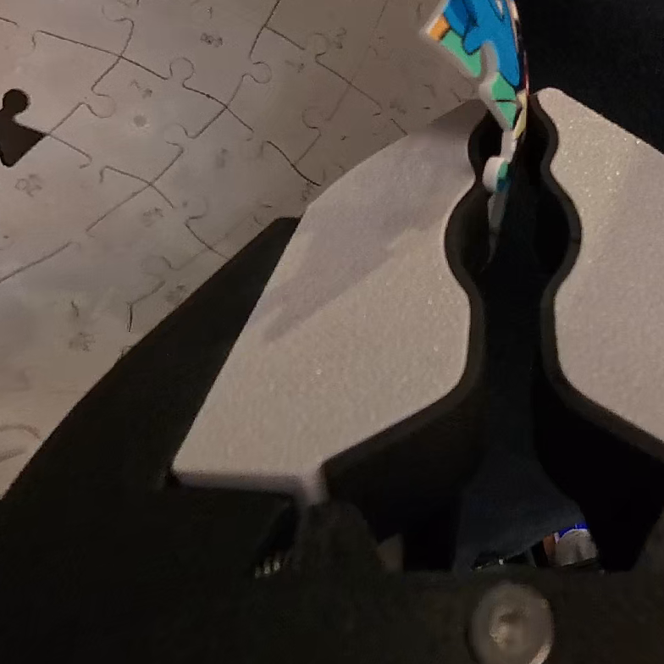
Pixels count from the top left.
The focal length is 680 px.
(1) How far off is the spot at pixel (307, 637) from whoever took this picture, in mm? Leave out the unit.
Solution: 58
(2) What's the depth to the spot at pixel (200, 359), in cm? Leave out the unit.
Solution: 8.3
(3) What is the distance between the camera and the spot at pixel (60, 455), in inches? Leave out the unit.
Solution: 3.1
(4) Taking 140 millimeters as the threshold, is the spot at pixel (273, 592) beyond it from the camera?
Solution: Nope.
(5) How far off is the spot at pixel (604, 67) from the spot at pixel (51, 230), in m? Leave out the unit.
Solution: 0.150
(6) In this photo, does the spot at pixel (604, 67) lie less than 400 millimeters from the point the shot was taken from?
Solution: Yep.
